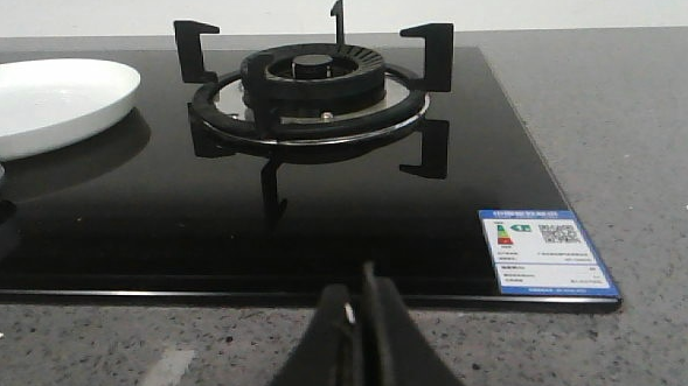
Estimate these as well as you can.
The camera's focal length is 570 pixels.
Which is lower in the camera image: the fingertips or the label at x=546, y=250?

the fingertips

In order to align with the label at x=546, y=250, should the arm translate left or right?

right

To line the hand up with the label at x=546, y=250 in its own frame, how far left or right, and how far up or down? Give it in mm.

right by 83 mm and down by 51 mm

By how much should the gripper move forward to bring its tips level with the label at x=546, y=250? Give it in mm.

128 mm

